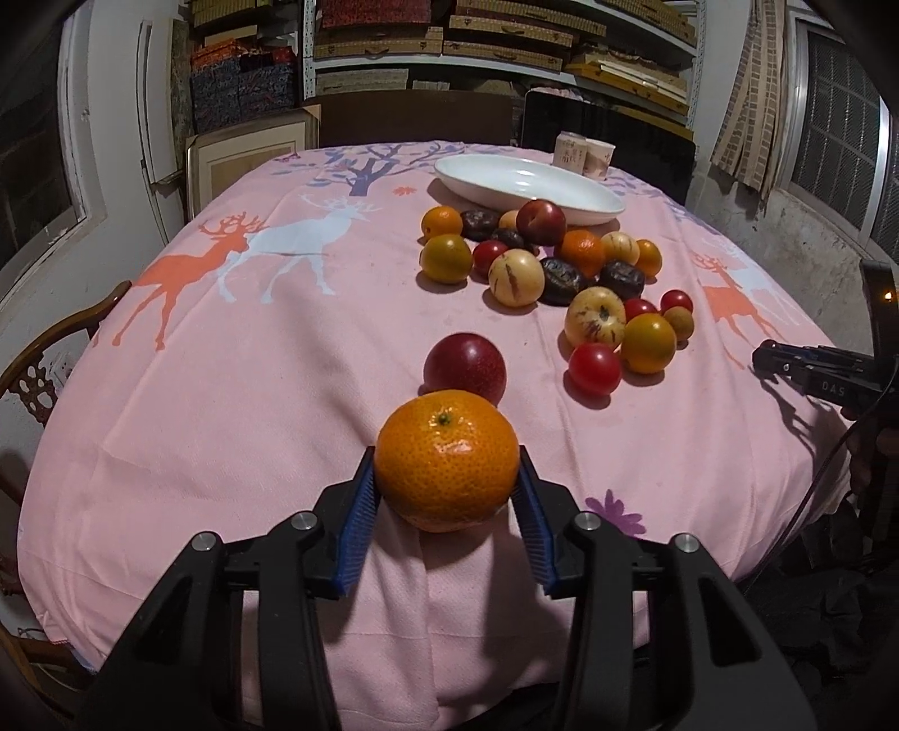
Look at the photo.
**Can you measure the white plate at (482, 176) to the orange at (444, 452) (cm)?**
A string stretched from the white plate at (482, 176) to the orange at (444, 452) would measure 47.8 cm.

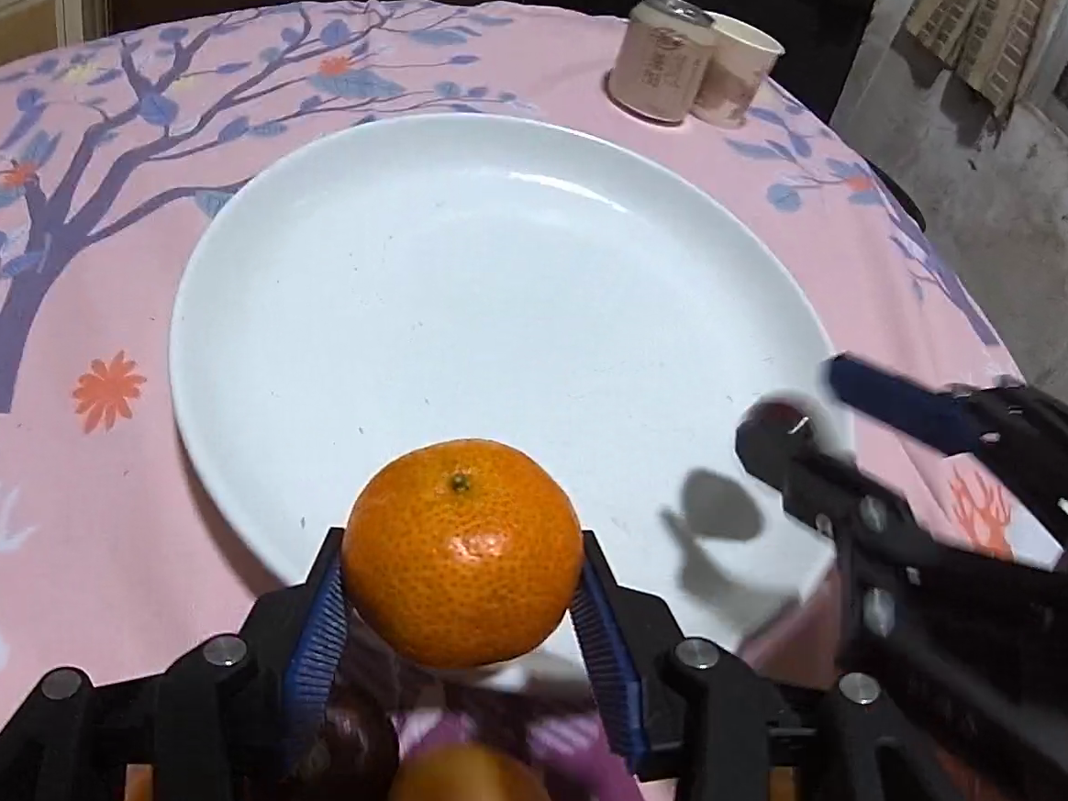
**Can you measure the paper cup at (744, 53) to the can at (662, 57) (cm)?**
A string stretched from the paper cup at (744, 53) to the can at (662, 57) would measure 7.5 cm.

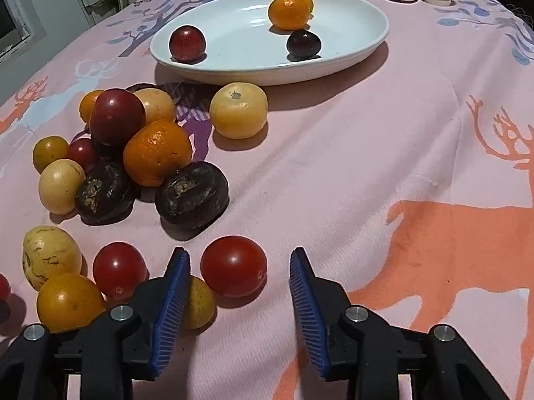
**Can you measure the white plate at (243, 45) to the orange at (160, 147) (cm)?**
A string stretched from the white plate at (243, 45) to the orange at (160, 147) would measure 19.3 cm.

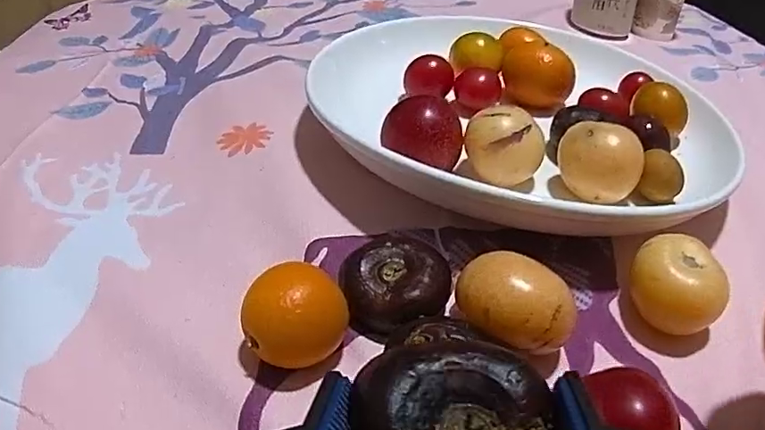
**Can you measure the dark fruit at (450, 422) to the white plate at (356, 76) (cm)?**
A string stretched from the dark fruit at (450, 422) to the white plate at (356, 76) would measure 26.7 cm.

